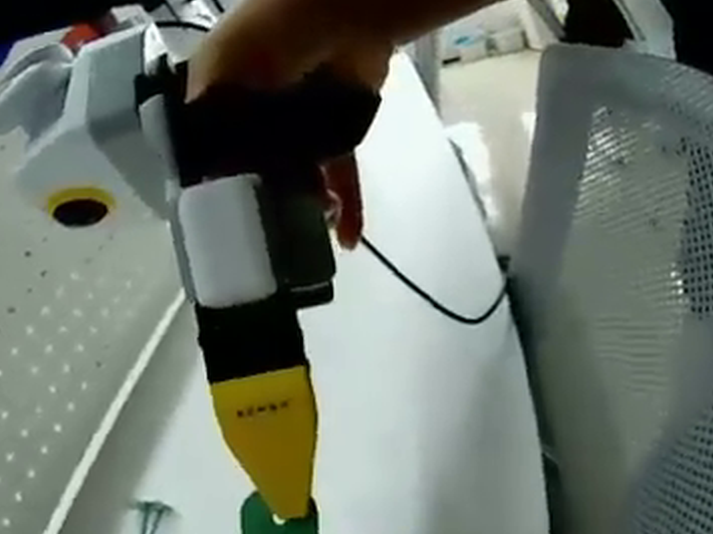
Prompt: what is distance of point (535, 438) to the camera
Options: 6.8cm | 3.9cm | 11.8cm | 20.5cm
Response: 20.5cm

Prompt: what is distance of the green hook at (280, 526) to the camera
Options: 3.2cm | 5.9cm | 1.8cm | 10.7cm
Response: 10.7cm

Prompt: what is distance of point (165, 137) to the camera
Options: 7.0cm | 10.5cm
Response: 10.5cm

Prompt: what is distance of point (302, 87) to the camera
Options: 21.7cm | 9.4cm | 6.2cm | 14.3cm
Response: 14.3cm

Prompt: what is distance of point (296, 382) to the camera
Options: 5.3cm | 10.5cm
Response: 10.5cm

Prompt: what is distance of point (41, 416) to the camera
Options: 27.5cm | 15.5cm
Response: 27.5cm

